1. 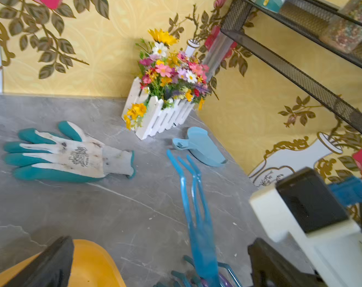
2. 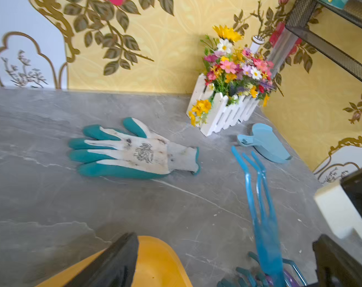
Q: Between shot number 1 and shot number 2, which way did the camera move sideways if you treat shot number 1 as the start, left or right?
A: left
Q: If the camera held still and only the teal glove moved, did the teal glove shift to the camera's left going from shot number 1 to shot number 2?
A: no
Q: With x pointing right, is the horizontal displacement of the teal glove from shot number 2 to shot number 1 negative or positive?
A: negative
